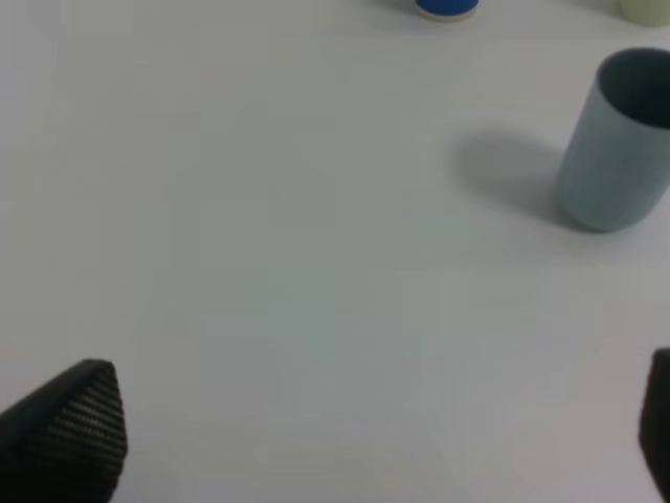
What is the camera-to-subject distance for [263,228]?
1.377ft

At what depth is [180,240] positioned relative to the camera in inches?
16.23

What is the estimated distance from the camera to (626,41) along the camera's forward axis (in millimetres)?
521

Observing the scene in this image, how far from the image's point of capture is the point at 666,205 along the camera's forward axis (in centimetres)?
41.6

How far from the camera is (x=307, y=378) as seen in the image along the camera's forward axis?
364 millimetres

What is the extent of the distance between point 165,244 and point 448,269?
0.182 meters

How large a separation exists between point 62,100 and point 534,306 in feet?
1.194

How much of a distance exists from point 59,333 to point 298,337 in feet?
0.456

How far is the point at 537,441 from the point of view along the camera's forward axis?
329mm

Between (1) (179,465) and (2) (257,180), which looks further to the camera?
(2) (257,180)

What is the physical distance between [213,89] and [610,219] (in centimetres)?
29.6

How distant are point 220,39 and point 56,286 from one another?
0.797 feet

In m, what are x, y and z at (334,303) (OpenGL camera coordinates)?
(0.000, -0.034, -0.391)

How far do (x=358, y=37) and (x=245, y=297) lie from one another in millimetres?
255

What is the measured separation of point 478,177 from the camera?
44.9 centimetres

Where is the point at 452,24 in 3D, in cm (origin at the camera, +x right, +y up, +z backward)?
(10.0, 18.7, -53.8)

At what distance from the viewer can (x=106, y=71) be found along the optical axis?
1.619 feet

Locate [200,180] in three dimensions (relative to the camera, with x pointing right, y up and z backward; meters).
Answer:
(-0.092, 0.046, -0.439)

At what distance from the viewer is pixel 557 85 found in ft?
1.642

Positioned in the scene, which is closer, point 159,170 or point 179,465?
point 179,465

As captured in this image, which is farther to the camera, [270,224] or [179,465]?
[270,224]
